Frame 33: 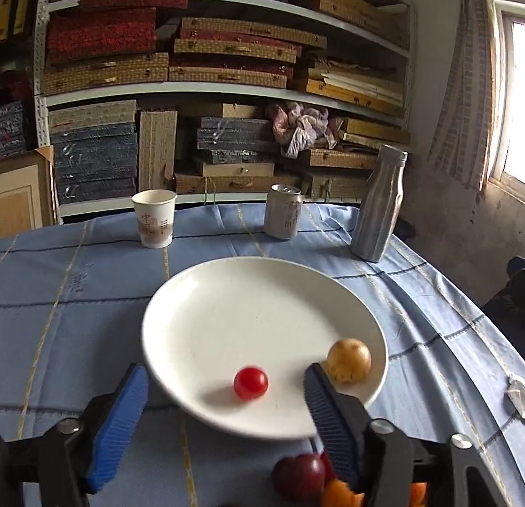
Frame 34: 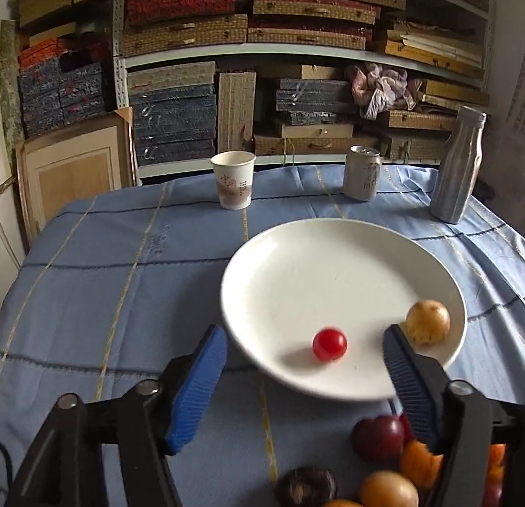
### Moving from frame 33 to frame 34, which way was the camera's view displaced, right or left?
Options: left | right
left

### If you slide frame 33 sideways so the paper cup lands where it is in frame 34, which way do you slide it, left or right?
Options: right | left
right

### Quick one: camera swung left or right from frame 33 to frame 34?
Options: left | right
left

